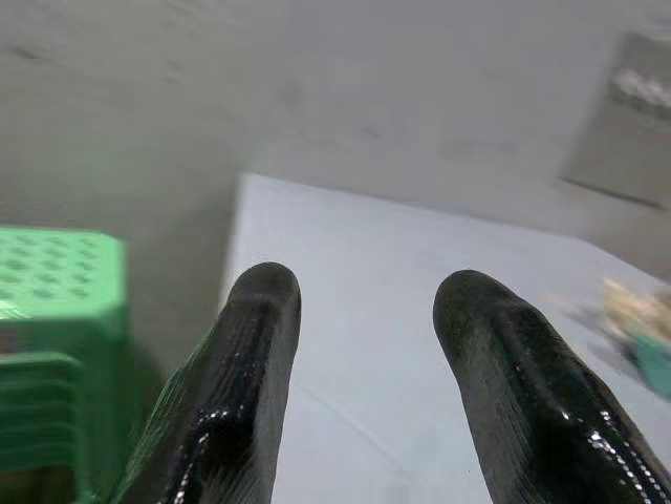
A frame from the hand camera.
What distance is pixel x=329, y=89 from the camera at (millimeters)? 850 mm
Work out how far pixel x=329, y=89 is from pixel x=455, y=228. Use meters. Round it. 0.37 m
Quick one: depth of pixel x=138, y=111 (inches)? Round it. 32 in
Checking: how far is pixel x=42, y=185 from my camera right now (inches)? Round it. 33 in
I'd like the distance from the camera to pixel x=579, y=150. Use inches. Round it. 38 in
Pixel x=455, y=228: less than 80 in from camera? yep
